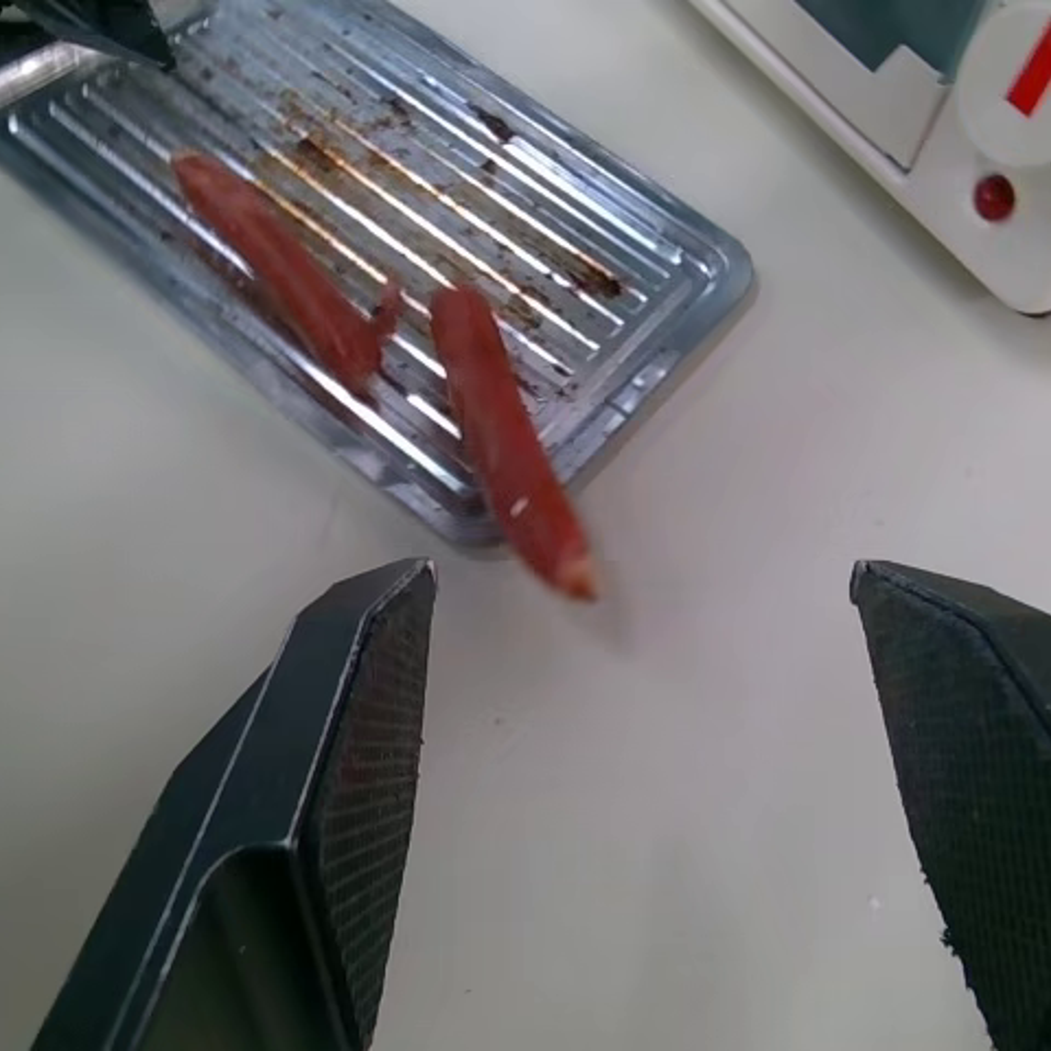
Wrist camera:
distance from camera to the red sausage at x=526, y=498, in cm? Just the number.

21.5

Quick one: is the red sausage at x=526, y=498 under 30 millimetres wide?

Yep

